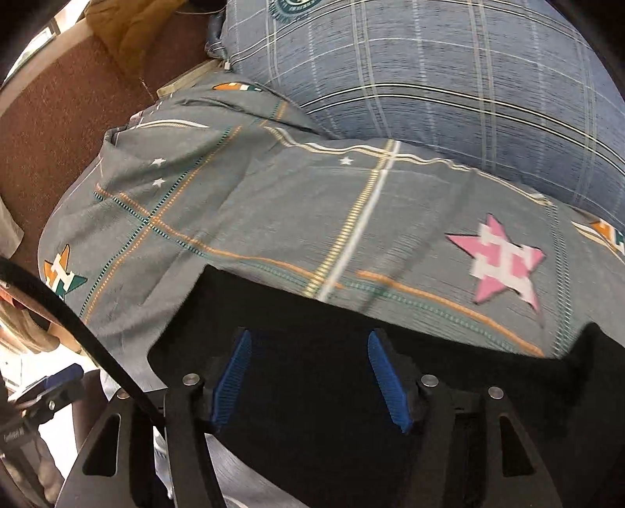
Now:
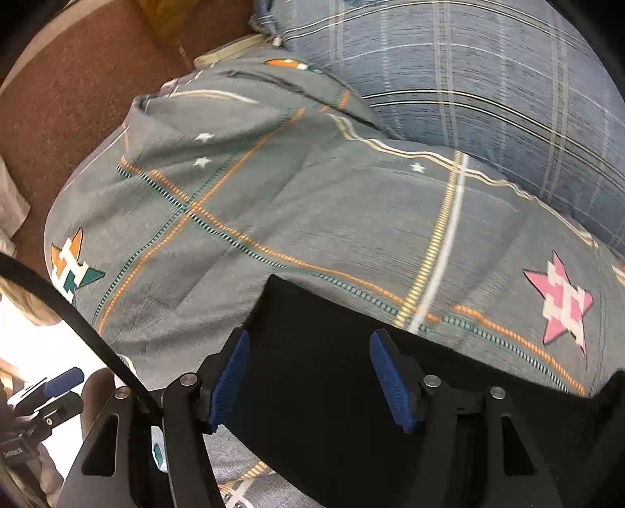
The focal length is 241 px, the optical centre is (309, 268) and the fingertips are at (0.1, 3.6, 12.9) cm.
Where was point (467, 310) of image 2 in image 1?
[373, 275]
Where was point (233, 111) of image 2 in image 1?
[183, 136]
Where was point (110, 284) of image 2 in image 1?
[91, 287]
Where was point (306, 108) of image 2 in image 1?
[243, 125]
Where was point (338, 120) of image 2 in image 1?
[274, 131]
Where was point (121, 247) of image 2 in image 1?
[99, 257]
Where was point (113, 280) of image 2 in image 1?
[93, 284]
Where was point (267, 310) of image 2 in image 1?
[200, 292]
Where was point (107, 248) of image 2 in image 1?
[88, 259]
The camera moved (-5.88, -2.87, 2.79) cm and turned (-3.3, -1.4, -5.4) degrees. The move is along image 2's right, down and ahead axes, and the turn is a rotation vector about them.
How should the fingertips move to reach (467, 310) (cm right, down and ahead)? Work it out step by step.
Same point in image 1: (373, 275)
Lens distortion: too large to triangulate
Depth ≈ 13.7 cm
Right of the camera ≈ 10.8 cm
Down from the camera ≈ 2.9 cm
Offset = (right, down, depth) - fingertips = (10.8, 2.9, 13.7) - (0.1, 3.6, 12.9) = (10.7, -0.7, 0.8) cm
Is that point where the fingertips would close? no
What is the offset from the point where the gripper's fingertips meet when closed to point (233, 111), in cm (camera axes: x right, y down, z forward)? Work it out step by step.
Same point in image 1: (183, 136)
Lens distortion: too large to triangulate
Depth ≈ 21.0 cm
Right of the camera ≈ -8.2 cm
Down from the camera ≈ -16.9 cm
Offset = (right, down, depth) - fingertips = (-8.2, -16.9, 21.0) - (0.1, 3.6, 12.9) = (-8.3, -20.5, 8.1) cm
Is that point where the fingertips would close? no
